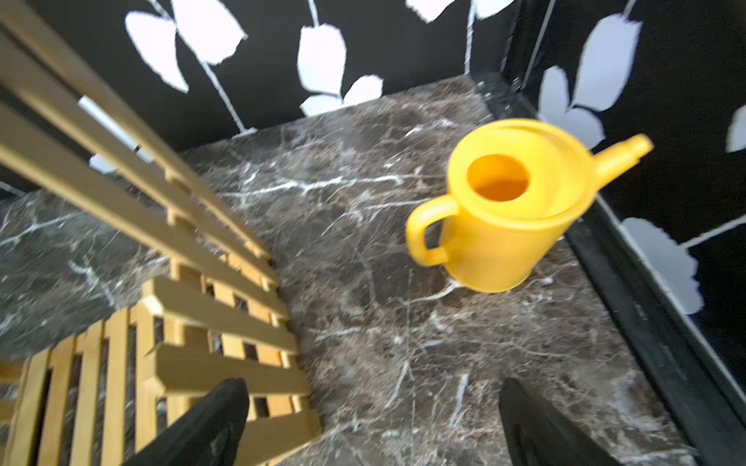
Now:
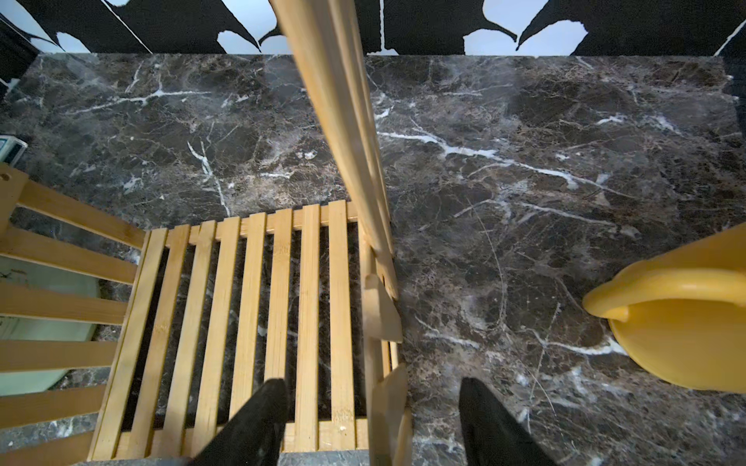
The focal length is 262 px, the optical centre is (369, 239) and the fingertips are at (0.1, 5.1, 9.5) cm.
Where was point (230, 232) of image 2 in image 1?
[119, 324]
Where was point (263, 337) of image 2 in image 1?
[163, 413]
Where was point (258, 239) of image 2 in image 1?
[148, 321]
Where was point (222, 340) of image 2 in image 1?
[120, 435]
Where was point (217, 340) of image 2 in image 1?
[115, 434]
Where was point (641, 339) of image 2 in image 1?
[461, 269]
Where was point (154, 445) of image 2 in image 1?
out of view
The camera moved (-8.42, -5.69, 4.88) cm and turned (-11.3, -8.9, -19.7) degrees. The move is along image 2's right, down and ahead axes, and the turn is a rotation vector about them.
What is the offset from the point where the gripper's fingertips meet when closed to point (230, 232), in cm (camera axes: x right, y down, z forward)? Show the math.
Same point in image 1: (119, 324)
Lens distortion: small
Without the rotation = (119, 324) rotated by (11.3, 8.9, 19.7) degrees = (185, 194)
Parallax in x = 185 - 230 = -45 px
Pixels from centre = 185 - 369 = -184 px
Depth = (focal length × move right - pixels from centre × move ahead) / parallax = (262 × (-8.42) - (-184) × 4.88) / (-45) = (-2206.04 - (-897.92)) / (-45) = -1308.12 / (-45) = 29.1 cm
Right of the camera = (x - centre x) × depth / focal length = (230 - 369) × 29.1 / 262 = -15.4 cm
Down from the camera = (y - centre y) × depth / focal length = (232 - 239) × 29.1 / 262 = -0.8 cm
Offset = (right, down, depth) - fingertips = (-15.4, -0.8, 29.1) - (0.1, 5.1, 9.5) = (-15.5, -5.9, 19.6) cm
Between the fingers? no
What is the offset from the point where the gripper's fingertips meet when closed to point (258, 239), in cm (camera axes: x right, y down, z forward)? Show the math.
Same point in image 1: (148, 321)
Lens distortion: small
Without the rotation = (148, 321) rotated by (11.3, 8.9, 19.7) degrees = (208, 200)
Parallax in x = 208 - 258 = -50 px
Pixels from centre = 208 - 369 = -161 px
Depth = (focal length × move right - pixels from centre × move ahead) / parallax = (262 × (-8.42) - (-161) × 4.88) / (-50) = (-2206.04 - (-785.68)) / (-50) = -1420.36 / (-50) = 28.4 cm
Right of the camera = (x - centre x) × depth / focal length = (258 - 369) × 28.4 / 262 = -12.0 cm
Down from the camera = (y - centre y) × depth / focal length = (239 - 239) × 28.4 / 262 = 0.0 cm
Offset = (right, down, depth) - fingertips = (-12.0, 0.0, 28.4) - (0.1, 5.1, 9.5) = (-12.1, -5.1, 18.9) cm
Between the fingers? no
